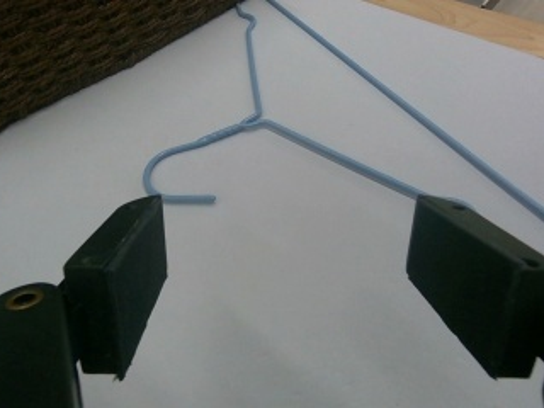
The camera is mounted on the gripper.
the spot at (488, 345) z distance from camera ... 3 inches
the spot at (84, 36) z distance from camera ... 11 inches
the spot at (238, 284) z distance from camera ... 8 inches
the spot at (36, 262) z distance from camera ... 8 inches
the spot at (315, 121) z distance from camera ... 11 inches
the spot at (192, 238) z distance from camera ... 9 inches
